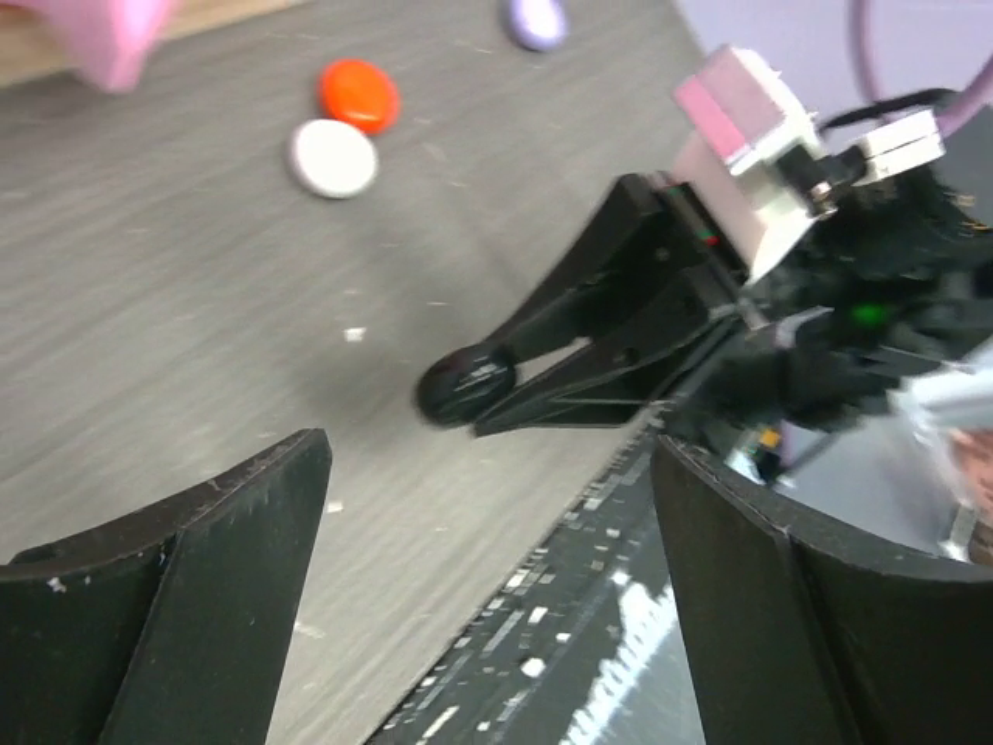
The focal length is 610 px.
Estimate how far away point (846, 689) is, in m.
0.068
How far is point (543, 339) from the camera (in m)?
0.282
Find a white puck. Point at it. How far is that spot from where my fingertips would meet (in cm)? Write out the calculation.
Where the fingertips would meet: pixel (487, 444), depth: about 14.9 cm
White puck: pixel (332, 159), depth: about 37.9 cm
Forward = object depth - fingertip depth = 37.9 - 14.9 = 23.0 cm
Right of the fingertips: about -10.0 cm
Down from the fingertips: about -15.2 cm
Total distance = sqrt(forward^2 + right^2 + down^2) = sqrt(23.0^2 + (-10.0)^2 + (-15.2)^2) = 29.3 cm
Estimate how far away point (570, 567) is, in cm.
43.6
